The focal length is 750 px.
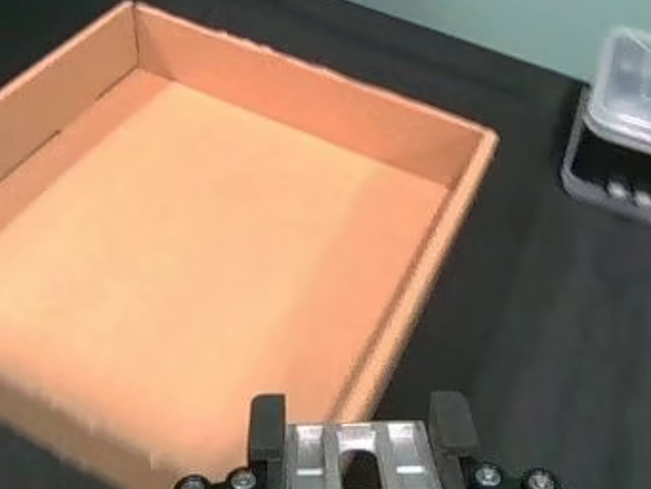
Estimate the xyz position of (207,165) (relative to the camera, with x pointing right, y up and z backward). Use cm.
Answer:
(-5.7, 3.9, -36.1)

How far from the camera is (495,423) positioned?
0.954 feet

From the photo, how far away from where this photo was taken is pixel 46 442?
0.26 metres

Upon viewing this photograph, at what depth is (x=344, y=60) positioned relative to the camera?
17.08 inches

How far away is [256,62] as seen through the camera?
36.9 cm

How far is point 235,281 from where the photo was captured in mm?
316

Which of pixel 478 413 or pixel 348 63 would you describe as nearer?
pixel 478 413

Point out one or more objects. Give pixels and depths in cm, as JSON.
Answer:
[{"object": "box", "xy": [170, 235], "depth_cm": 32.8}]

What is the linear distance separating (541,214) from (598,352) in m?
0.08

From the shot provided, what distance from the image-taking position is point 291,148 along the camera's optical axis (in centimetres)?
37.7

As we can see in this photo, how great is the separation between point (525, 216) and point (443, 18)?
458mm

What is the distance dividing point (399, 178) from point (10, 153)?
0.18 metres

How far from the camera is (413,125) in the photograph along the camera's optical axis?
356mm

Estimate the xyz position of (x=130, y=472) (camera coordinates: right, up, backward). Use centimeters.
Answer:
(-6.1, -7.0, -23.9)

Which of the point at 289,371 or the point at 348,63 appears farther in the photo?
the point at 348,63

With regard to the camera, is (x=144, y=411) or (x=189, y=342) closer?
(x=144, y=411)

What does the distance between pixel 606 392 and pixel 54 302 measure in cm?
22.0

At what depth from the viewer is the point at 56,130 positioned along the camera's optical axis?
35.9cm
